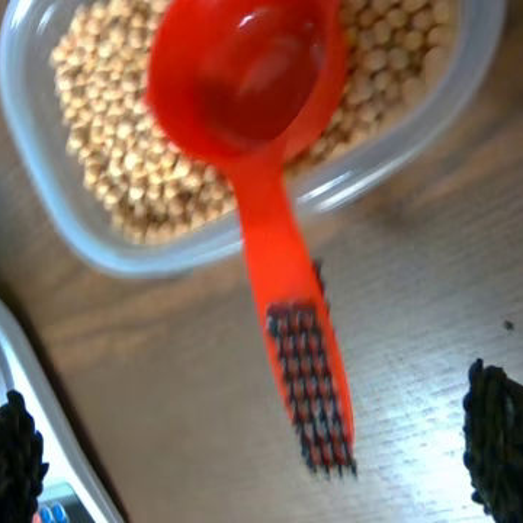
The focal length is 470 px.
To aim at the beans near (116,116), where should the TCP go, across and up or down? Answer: 1.8 inches to the left / 1.8 inches up
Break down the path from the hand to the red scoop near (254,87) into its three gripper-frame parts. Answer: 0.2 inches to the right / 2.3 inches up / 3.9 inches forward
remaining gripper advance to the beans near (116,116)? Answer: 4.5 inches
